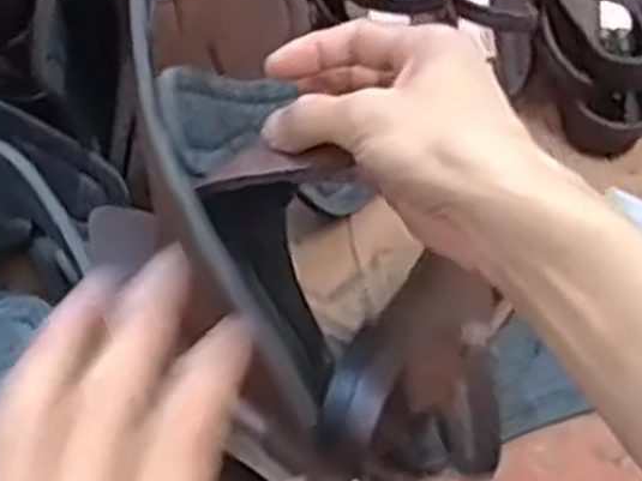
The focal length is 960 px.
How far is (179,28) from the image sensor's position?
22.14 inches

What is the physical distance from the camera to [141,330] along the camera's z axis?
0.29m

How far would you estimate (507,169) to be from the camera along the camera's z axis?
36.9 cm

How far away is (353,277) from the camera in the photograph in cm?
61.9

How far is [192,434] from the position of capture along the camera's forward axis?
0.882 feet

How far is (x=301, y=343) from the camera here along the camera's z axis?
1.723ft

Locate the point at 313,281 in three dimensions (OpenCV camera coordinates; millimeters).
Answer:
(-7, 27, 617)

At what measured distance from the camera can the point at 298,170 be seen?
429mm

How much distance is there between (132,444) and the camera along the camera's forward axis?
10.43 inches

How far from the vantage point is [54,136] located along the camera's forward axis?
1.851 feet
